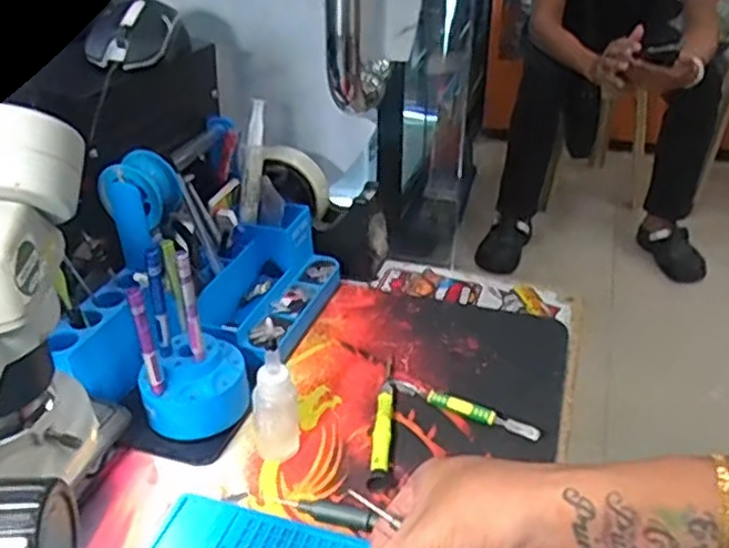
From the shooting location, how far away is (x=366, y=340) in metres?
0.632

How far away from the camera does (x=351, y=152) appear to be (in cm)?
76.8

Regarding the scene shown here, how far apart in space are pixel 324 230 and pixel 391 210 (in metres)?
1.255

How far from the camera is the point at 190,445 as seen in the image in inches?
20.54

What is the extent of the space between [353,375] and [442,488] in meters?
0.237

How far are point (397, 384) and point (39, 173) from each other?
32.6 cm

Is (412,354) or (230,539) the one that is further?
(412,354)

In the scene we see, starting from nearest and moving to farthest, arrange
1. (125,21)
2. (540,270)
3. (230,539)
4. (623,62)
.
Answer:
(230,539) → (125,21) → (623,62) → (540,270)

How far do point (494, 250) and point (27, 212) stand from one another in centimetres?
183.9

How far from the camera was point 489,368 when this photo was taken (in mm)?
602

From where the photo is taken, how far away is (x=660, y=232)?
2115 millimetres

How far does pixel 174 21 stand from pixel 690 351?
1.552 m

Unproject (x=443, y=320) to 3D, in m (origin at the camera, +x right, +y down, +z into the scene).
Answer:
(0.070, 0.041, 0.658)

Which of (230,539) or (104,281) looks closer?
(230,539)

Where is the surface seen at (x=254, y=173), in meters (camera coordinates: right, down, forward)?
(-0.100, -0.091, 0.676)

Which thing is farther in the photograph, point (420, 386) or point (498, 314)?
point (498, 314)

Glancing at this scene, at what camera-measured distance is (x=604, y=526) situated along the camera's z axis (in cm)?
33.3

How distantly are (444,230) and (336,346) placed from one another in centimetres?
150.7

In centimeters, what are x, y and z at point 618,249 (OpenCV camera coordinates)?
(78.5, -7.7, 229.1)

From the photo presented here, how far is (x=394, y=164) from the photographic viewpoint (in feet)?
6.092

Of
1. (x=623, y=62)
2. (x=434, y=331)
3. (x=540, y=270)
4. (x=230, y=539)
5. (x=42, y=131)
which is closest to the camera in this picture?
(x=42, y=131)

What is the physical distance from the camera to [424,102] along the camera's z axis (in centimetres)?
221.5

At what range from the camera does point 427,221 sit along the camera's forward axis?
2.023m
